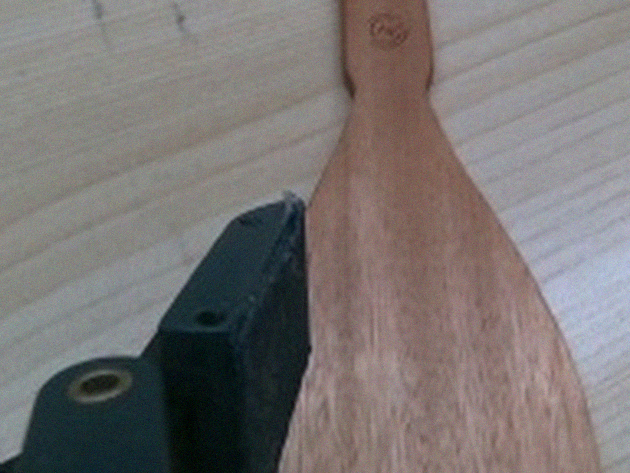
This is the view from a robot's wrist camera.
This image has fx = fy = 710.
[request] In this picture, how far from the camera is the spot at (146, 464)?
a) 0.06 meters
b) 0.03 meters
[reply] a
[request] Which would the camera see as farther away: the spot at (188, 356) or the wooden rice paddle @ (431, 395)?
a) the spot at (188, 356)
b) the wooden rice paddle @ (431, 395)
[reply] b
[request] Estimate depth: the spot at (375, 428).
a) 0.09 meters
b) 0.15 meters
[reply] b
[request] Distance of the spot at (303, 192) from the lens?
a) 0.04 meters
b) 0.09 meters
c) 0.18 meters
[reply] c
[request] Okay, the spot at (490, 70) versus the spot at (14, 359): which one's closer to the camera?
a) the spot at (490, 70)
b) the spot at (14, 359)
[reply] b
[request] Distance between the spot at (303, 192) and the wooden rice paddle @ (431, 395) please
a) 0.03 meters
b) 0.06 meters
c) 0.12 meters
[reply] b
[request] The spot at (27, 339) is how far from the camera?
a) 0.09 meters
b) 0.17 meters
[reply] b
